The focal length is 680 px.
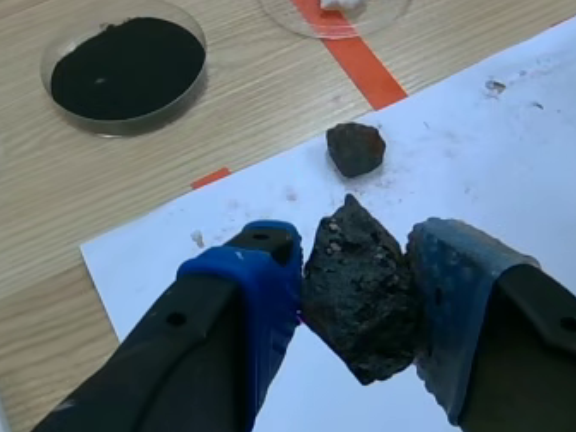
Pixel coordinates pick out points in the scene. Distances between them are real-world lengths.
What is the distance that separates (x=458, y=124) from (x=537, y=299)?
0.250 m

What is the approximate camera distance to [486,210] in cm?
31.7

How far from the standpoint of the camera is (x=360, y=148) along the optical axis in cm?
32.2

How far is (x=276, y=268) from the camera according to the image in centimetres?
12.6

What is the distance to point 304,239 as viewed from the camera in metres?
0.312

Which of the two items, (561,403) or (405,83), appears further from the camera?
(405,83)

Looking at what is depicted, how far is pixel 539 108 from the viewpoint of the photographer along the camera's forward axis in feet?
1.140

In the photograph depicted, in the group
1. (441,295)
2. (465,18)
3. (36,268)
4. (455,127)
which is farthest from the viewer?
(465,18)

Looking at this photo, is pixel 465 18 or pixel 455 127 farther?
pixel 465 18

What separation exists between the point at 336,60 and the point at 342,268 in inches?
9.93

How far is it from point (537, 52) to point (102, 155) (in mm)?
237

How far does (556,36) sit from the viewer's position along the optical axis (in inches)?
14.64

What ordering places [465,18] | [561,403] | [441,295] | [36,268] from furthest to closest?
1. [465,18]
2. [36,268]
3. [441,295]
4. [561,403]

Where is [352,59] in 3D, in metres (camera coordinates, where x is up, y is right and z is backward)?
(0.085, 0.035, -0.370)

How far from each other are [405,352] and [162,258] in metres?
0.192

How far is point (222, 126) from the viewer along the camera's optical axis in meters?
0.350

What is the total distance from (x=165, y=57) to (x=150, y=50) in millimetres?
11

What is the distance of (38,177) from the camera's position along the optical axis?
0.337m

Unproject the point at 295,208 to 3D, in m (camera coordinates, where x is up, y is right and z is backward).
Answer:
(0.003, 0.004, -0.321)

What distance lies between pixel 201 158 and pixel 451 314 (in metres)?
0.231

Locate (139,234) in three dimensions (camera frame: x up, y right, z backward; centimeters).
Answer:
(-0.9, -6.9, -31.7)

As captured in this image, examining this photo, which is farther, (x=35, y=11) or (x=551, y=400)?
(x=35, y=11)

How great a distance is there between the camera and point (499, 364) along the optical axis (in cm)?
11.2
